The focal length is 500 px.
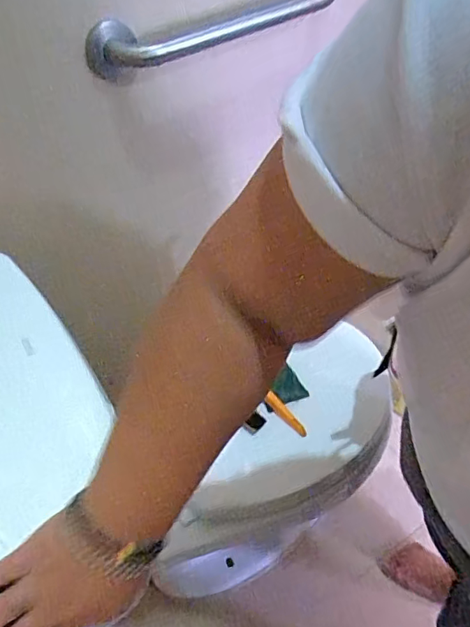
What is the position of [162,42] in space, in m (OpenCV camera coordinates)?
(-0.101, -0.377, 0.688)

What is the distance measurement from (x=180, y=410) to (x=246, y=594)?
2.834ft

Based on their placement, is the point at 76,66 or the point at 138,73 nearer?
the point at 76,66

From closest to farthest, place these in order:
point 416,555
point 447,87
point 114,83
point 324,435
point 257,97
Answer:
point 447,87 < point 114,83 < point 324,435 < point 257,97 < point 416,555

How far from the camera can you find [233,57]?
76.2 centimetres

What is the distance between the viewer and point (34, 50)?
0.570m

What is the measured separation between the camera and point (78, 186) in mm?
819

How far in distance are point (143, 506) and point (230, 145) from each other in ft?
2.392

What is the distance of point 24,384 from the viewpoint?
0.488 metres

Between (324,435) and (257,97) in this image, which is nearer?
(324,435)

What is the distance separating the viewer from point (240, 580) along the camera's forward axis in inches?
39.93

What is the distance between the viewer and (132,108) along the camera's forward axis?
2.416ft

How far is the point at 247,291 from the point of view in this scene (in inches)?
12.44

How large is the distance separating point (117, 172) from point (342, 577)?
0.923m

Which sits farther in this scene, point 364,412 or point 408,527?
point 408,527

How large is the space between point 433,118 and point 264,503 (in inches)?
24.75

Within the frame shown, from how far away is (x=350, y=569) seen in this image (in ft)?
3.452

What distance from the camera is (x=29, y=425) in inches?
18.76

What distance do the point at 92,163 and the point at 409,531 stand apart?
0.960m

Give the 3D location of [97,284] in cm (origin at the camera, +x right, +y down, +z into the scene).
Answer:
(-27.7, -5.9, 100.4)

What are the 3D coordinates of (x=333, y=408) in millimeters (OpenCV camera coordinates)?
(155, 150, 787)

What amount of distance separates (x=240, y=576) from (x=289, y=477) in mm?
418

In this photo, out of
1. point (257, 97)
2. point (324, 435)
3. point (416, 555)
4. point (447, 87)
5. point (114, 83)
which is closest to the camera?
point (447, 87)
